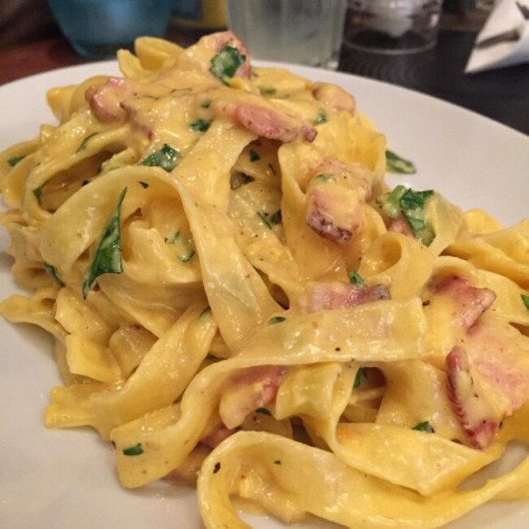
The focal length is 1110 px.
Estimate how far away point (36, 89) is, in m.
0.41
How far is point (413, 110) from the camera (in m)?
0.42
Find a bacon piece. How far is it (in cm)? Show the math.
Location: (265, 120)
Edge pixels: (213, 103), (315, 137)
Apparent size = sqrt((315 - 213)^2 + (137 - 103)^2) = 108 px
Actual size: about 3.1 cm
Distance = focal length * actual size / apparent size = 1110 * 3.1 / 108 = 31.9 cm
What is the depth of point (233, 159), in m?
0.32
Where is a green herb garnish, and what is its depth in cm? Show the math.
Location: (106, 250)
Edge pixels: (85, 299), (126, 188)
Apparent size = sqrt((126 - 85)^2 + (299 - 188)^2) = 118 px
Actual size: about 3.2 cm
Distance = focal length * actual size / apparent size = 1110 * 3.2 / 118 = 30.1 cm
